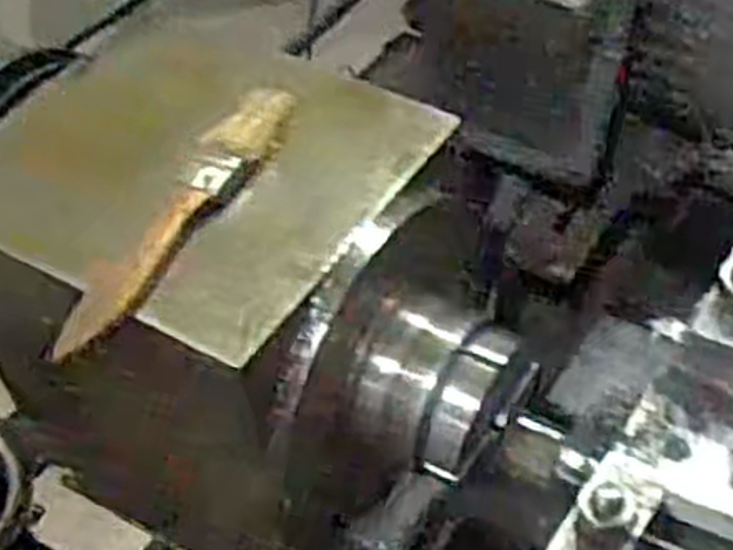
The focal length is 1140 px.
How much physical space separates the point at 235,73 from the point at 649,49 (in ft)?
0.755

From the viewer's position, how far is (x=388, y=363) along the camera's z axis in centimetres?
45.9

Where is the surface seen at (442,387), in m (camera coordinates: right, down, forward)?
(0.031, 0.045, 0.451)

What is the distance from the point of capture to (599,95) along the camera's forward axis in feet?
2.137

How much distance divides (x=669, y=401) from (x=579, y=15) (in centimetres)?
23.6

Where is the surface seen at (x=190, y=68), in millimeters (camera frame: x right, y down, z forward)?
(-90, -104, 597)

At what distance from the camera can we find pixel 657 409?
1.625 feet

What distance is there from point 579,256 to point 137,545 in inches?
12.81

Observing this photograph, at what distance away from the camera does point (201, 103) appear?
603mm

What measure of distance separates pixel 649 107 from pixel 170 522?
14.68 inches

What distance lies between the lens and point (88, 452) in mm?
664

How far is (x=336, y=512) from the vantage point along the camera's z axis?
56.3 cm

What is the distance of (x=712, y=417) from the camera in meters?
0.488

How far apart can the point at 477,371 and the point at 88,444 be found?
302mm

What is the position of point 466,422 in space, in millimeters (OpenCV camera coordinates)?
(40, 59, 446)

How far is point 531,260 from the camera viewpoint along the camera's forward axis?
696 mm

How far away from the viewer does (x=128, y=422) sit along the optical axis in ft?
2.177
